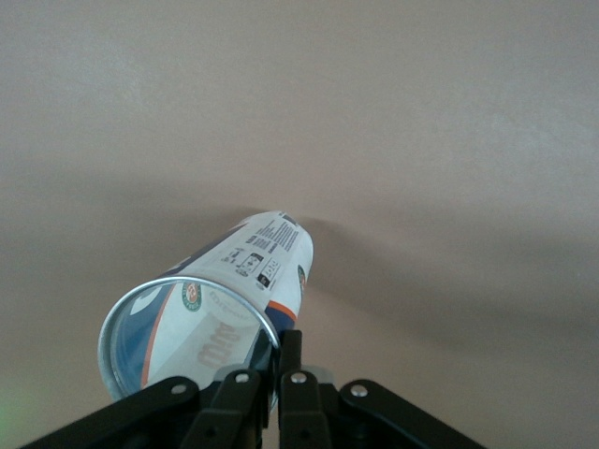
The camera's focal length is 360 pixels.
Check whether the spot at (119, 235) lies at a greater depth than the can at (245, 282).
yes
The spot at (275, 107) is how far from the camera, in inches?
14.2
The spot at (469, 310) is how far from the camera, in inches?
15.3
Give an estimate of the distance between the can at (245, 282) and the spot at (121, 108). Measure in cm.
29.4
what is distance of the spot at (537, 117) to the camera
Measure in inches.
13.7
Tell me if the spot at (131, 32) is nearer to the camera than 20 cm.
no
